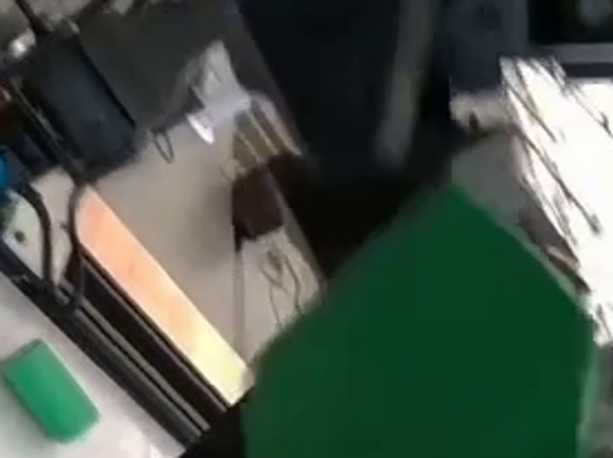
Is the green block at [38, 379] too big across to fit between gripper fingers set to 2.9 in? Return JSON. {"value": false}
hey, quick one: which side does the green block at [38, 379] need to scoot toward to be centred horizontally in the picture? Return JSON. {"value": "right"}
